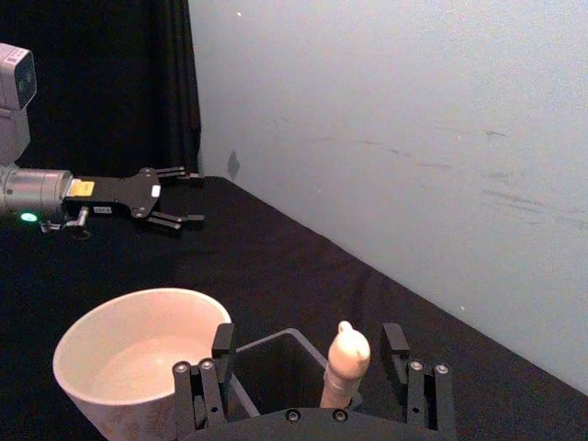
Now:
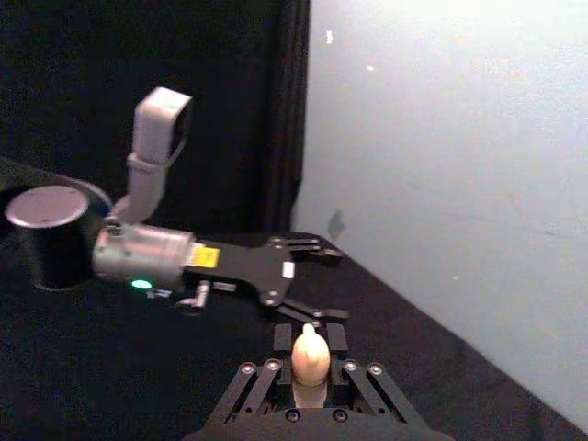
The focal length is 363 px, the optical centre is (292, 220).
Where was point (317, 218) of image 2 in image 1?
[218, 160]
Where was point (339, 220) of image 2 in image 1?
[235, 160]
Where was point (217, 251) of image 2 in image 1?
[93, 183]
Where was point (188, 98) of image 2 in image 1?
[30, 52]
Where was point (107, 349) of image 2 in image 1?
[17, 285]
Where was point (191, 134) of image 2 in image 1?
[79, 91]
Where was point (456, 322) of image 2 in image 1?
[323, 227]
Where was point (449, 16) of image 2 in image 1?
out of view
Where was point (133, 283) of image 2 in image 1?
[22, 217]
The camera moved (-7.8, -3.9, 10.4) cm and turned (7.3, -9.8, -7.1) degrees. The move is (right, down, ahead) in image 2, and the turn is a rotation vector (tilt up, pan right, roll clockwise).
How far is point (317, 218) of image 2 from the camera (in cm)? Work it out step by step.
In image 1: (218, 160)
Lens distortion: small
Corrected for the turn = (218, 160) rotated by (-7.3, 9.8, 7.1) degrees = (286, 203)
Disparity in x = 286 − 317 = -31 px
Pixels from centre = 286 − 292 = -6 px
Depth = (focal length × move right − pixels from centre × move ahead) / disparity = (363 × (-7.8) − (-6) × 10.4) / (-31) = (-2831.4 − (-62.4)) / (-31) = -2769 / (-31) = 89.3 cm
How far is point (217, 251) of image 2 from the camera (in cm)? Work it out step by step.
In image 1: (93, 183)
Lens distortion: small
Corrected for the turn = (93, 183) rotated by (-7.3, 9.8, 7.1) degrees = (171, 212)
Disparity in x = 171 − 217 = -46 px
Pixels from centre = 171 − 292 = -121 px
Depth = (focal length × move right − pixels from centre × move ahead) / disparity = (363 × (-7.8) − (-121) × 10.4) / (-46) = (-2831.4 − (-1258.4)) / (-46) = -1573 / (-46) = 34.2 cm
